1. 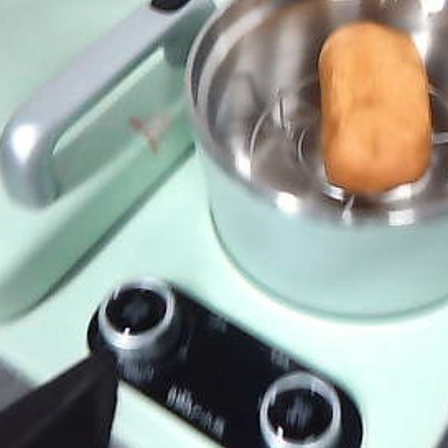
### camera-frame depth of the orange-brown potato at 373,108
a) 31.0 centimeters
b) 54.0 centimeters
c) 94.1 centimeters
a

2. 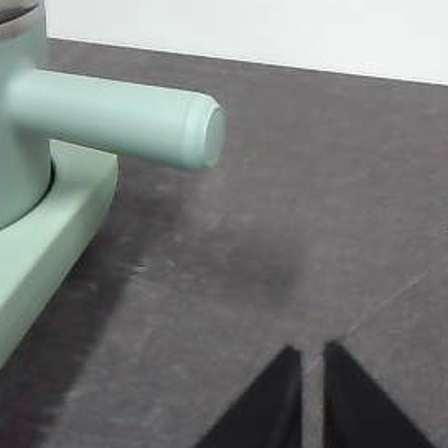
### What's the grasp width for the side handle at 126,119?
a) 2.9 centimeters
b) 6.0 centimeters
a

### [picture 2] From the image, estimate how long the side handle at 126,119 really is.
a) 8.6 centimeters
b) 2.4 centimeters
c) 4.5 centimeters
a

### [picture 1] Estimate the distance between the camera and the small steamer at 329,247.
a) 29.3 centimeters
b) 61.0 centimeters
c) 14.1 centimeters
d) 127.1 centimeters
a

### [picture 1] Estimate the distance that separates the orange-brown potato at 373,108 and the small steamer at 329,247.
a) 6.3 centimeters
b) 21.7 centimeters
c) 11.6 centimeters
a

